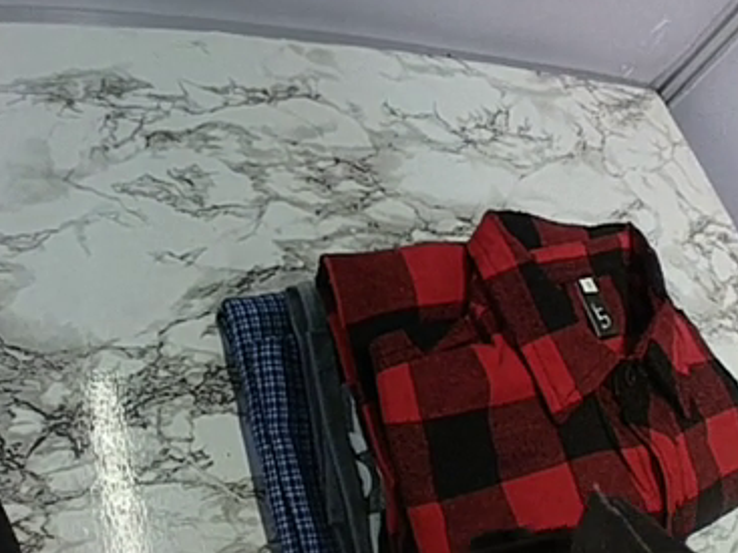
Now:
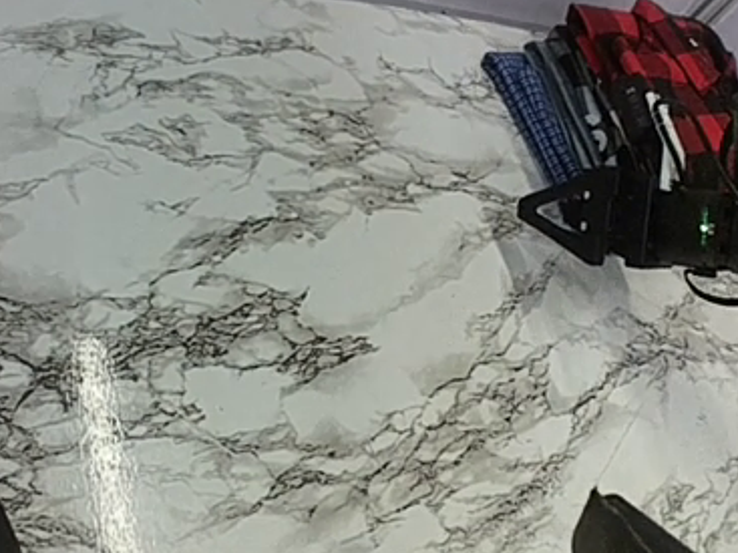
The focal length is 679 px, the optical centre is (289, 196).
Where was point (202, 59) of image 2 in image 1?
[209, 109]
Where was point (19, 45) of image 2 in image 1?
[29, 96]
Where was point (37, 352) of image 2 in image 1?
[49, 401]
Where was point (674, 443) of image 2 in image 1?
hidden
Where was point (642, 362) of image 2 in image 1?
hidden
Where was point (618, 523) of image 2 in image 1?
on the gripper
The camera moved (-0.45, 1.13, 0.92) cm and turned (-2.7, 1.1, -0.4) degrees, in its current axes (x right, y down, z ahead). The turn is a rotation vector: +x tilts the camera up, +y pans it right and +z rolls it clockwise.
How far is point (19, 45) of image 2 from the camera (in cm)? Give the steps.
In image 1: (29, 96)
Lens distortion: too large to triangulate
Depth ≈ 44.2 cm
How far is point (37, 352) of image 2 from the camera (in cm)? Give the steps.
In image 1: (49, 401)
Lens distortion: too large to triangulate
Depth ≈ 34.0 cm
